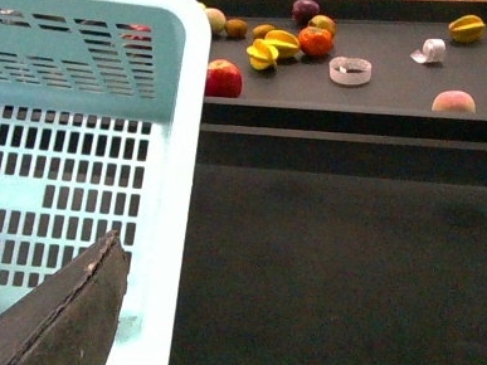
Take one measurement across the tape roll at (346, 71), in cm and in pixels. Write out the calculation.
Actual size ≈ 9.1 cm
Edges: (330, 71), (370, 71)
Size in pixels = 370 - 330 = 40 px
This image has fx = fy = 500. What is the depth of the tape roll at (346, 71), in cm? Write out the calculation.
Distance from the camera = focal length · actual size / size in pixels = 500 · 9.1 / 40 = 113.8 cm
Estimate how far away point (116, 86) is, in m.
0.44
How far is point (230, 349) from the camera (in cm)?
55.8
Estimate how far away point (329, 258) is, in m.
0.67
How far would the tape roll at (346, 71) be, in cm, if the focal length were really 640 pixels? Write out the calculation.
Distance from the camera = focal length · actual size / size in pixels = 640 · 9.1 / 40 = 145.6 cm
